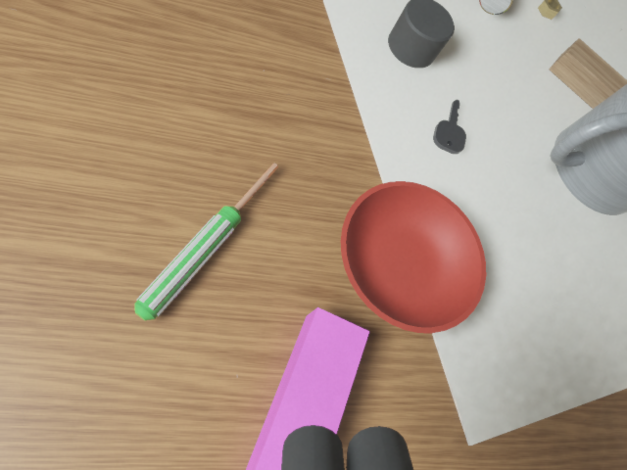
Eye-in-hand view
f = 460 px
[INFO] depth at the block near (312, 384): 21.7 centimetres
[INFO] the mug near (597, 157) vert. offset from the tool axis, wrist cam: 3.2 centimetres up
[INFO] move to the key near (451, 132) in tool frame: 9.1 centimetres right; 4.6 centimetres up; 24.3 centimetres forward
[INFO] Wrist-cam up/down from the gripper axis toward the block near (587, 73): Up
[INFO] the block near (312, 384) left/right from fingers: 0.6 centimetres left
